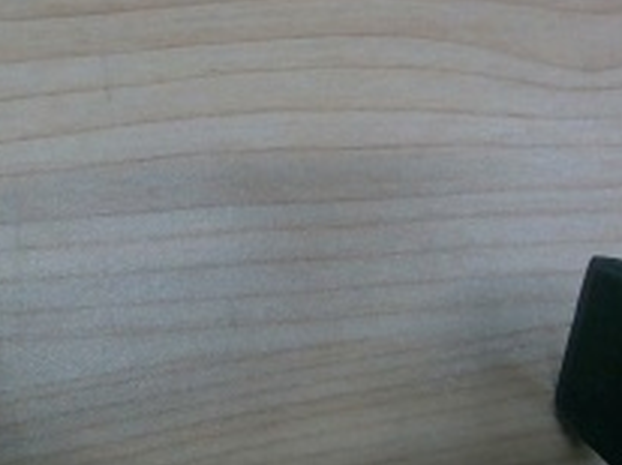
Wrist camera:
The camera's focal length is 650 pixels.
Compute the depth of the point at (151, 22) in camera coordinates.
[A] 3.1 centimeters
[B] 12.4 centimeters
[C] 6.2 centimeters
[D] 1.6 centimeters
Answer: [B]
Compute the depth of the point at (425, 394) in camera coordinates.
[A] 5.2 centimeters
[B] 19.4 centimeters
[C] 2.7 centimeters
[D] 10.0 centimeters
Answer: [D]
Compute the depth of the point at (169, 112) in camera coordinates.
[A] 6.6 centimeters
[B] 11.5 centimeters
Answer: [B]
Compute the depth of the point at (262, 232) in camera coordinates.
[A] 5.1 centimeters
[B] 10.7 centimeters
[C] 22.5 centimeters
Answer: [B]
